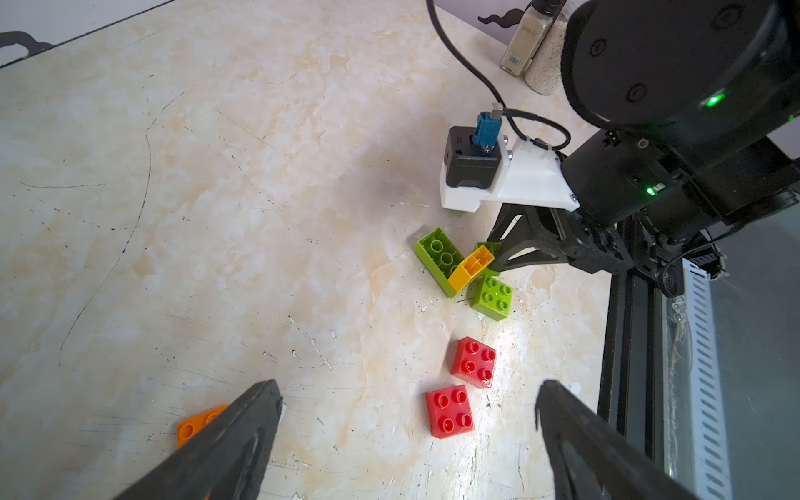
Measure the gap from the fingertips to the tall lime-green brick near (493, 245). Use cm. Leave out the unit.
20.1
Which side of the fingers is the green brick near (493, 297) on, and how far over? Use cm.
8.9 to the right
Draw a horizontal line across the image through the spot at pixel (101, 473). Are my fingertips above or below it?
above
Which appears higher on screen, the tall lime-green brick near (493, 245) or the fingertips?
the tall lime-green brick near (493, 245)
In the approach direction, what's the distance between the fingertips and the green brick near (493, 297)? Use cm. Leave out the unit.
16.1
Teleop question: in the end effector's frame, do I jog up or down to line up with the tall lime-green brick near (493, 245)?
down
